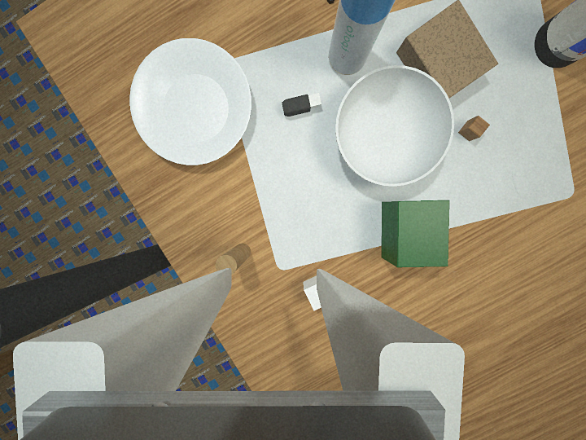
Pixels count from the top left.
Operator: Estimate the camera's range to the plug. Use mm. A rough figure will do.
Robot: 295mm
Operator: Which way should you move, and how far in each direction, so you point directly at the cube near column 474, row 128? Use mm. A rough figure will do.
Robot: 257mm to the right, then 158mm up
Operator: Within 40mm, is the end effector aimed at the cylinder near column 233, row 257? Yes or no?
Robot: No
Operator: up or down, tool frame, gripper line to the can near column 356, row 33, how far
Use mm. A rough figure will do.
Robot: 237mm up
